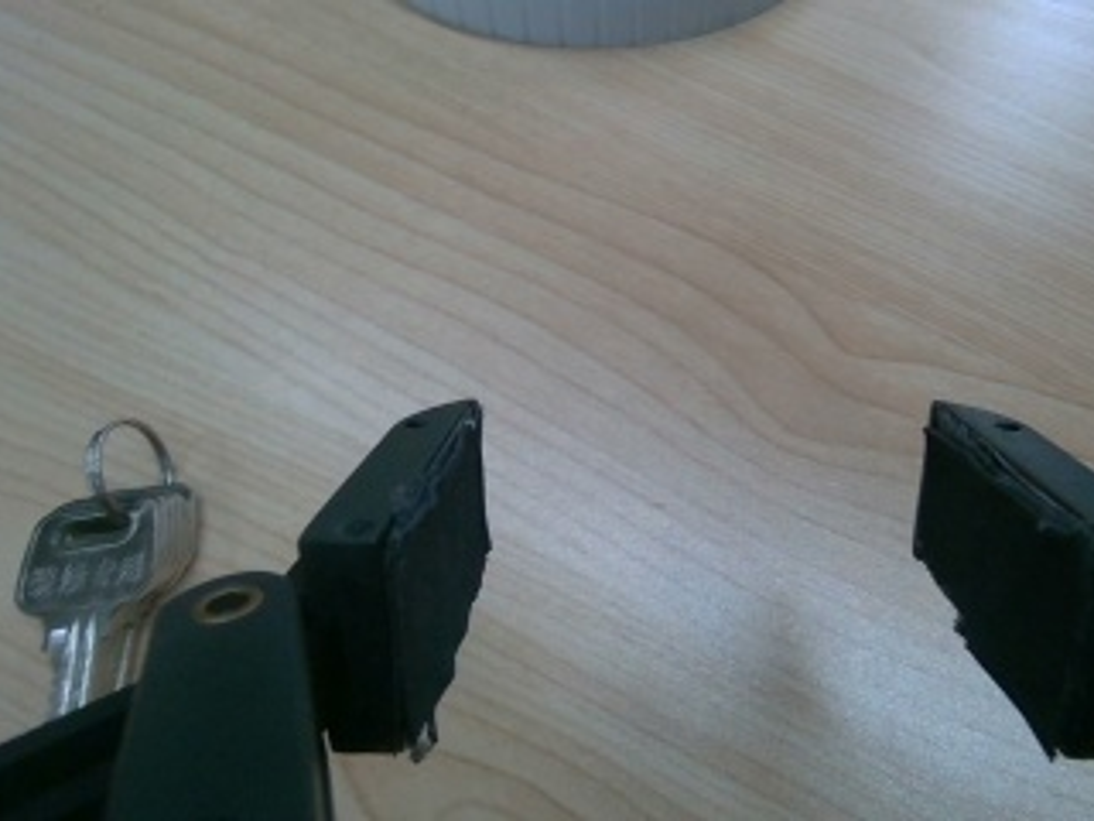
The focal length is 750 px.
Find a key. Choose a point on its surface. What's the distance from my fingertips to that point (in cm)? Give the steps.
Where the fingertips would meet: at (697, 453), depth: about 11.2 cm
Key: at (94, 559), depth: about 12.9 cm
Forward = object depth - fingertip depth = 12.9 - 11.2 = 1.7 cm
Right of the fingertips: about -10.4 cm
Down from the fingertips: about 2.0 cm
Distance = sqrt(forward^2 + right^2 + down^2) = sqrt(1.7^2 + (-10.4)^2 + 2.0^2) = 10.7 cm
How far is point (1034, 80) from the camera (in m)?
0.21
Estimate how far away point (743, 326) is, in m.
0.17
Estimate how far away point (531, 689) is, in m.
0.13
